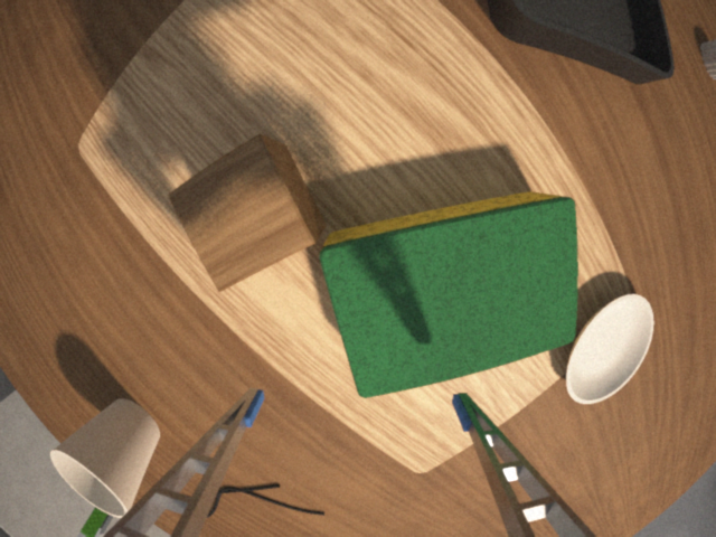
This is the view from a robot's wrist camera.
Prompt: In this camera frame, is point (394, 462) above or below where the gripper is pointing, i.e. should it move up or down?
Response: Needs to go down.

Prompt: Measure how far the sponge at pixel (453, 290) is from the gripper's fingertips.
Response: roughly 5.6 cm

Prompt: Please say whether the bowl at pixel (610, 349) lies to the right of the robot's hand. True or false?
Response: True

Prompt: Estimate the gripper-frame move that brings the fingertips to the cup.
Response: 15.8 cm left, 7.5 cm down and 0.6 cm forward to get there.

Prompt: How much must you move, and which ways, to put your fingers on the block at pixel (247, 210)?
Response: 3.9 cm left, 6.8 cm up and 1.1 cm forward to get there.

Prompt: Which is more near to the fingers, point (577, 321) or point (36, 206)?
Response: Point (577, 321), it's closer.

